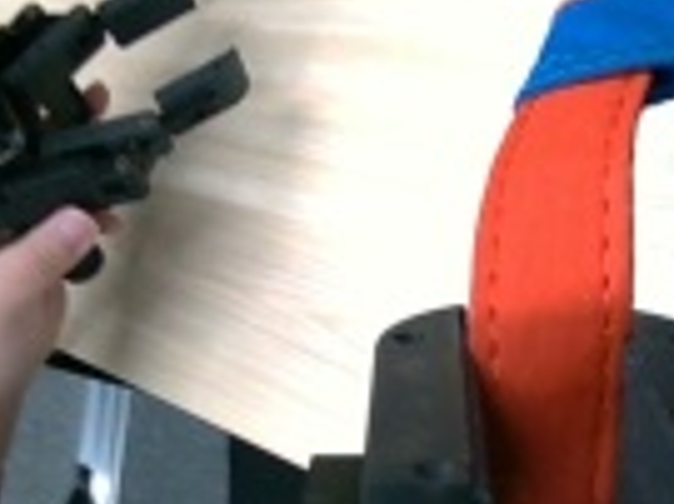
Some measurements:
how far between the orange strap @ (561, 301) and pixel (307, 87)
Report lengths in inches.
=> 15.3 in
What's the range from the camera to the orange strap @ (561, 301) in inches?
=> 4.0 in
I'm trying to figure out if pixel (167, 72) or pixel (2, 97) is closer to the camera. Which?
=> pixel (2, 97)
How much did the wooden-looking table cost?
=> Can't tell from the photo.
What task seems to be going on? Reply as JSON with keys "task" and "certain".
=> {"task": "someone holding or handling a black mechanical device over a table", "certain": false}
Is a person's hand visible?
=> Yes, on the left.
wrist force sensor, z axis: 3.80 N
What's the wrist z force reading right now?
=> 3.80 N
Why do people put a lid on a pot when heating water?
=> It traps heat and steam so the water boils sooner.
